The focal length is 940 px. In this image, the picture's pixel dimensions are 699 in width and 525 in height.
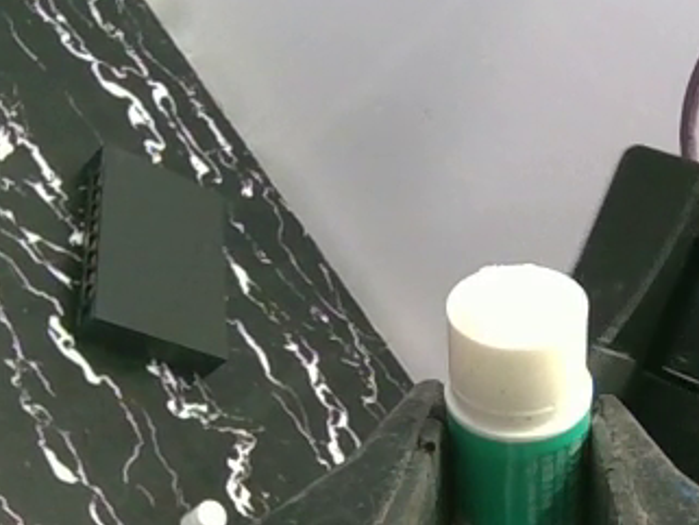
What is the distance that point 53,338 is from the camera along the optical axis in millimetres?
641

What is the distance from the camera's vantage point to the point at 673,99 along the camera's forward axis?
2.335 ft

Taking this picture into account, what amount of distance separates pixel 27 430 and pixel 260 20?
462mm

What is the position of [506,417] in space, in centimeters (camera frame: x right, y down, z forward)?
(1.9, 1.9, 11.3)

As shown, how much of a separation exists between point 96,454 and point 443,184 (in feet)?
1.24

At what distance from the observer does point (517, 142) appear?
0.80 meters

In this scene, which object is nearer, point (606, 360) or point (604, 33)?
point (606, 360)

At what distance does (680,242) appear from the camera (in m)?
0.20

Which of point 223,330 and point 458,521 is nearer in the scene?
point 458,521

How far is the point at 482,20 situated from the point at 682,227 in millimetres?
616

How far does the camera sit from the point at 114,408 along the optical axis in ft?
2.10

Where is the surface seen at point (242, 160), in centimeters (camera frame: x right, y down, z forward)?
(-9.1, -9.1, 88.0)

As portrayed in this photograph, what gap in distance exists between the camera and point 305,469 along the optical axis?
720mm

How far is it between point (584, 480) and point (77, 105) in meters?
0.71

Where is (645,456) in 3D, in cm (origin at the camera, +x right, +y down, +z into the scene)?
(3.5, 2.3, 10.8)

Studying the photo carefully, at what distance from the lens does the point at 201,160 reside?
84.2 centimetres

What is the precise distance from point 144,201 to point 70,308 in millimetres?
107

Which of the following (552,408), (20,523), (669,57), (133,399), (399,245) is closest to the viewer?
(552,408)

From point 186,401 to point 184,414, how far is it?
0.46 inches

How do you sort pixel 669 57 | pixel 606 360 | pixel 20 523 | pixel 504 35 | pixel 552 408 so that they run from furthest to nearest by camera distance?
pixel 504 35 > pixel 669 57 > pixel 20 523 > pixel 606 360 > pixel 552 408

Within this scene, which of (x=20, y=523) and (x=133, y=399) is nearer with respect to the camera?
(x=20, y=523)

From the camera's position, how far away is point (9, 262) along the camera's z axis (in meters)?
0.65

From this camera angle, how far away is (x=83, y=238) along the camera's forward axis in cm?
70.4
